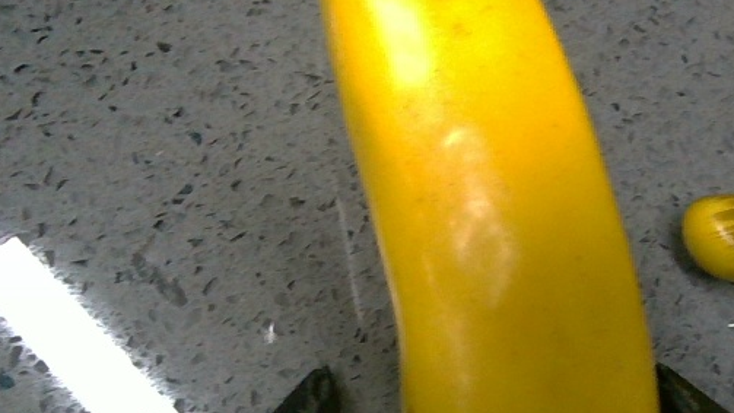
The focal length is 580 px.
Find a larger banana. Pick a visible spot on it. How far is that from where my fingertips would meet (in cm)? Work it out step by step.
Where the fingertips would meet: at (463, 381), depth ≈ 10.0 cm
Larger banana: at (476, 186), depth ≈ 7.4 cm
Forward = object depth − fingertip depth = 7.4 − 10.0 = -2.6 cm
Right of the fingertips ≈ 0.0 cm
Down from the fingertips ≈ -3.1 cm
Total distance = √(forward² + right² + down²) = √((-2.6)² + 0.0² + (-3.1)²) = 4.0 cm
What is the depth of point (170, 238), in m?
0.107
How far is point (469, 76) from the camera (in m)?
0.076
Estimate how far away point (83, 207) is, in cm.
10.5
